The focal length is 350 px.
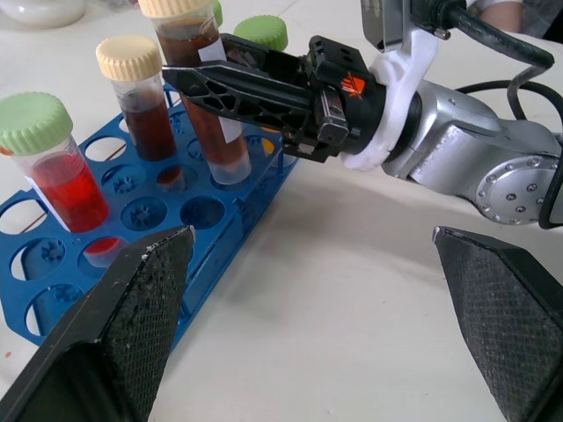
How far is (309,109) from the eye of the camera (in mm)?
174

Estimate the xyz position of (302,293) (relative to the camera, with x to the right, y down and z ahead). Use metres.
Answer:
(0.014, 0.055, 0.236)

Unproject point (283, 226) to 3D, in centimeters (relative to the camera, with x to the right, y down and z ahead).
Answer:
(0.1, 1.1, 27.1)

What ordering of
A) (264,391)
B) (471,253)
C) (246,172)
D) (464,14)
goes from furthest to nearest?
(246,172)
(264,391)
(464,14)
(471,253)

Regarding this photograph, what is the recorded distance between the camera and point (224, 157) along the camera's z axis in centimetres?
22.0

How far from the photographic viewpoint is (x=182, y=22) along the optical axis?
163 mm

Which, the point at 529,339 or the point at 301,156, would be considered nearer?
the point at 529,339

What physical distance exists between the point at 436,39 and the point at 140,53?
15.8 cm

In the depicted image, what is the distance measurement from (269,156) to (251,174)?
0.024 meters

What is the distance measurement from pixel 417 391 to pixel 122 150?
0.267 meters

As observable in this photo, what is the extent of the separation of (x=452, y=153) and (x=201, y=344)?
0.185 meters

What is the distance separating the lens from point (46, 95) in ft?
0.565

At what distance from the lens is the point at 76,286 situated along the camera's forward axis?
0.635 feet

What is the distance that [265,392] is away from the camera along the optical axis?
196mm

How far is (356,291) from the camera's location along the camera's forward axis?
23.9cm

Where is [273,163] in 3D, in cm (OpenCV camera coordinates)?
(-0.7, -3.8, 26.5)

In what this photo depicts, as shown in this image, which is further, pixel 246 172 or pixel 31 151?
pixel 246 172

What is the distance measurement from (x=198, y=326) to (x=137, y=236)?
0.068 meters

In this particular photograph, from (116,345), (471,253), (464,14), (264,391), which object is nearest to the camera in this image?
(116,345)

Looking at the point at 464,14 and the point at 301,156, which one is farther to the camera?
the point at 301,156

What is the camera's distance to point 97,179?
0.238 metres

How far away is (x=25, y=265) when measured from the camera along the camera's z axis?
208 millimetres

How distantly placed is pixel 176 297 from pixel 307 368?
145 mm
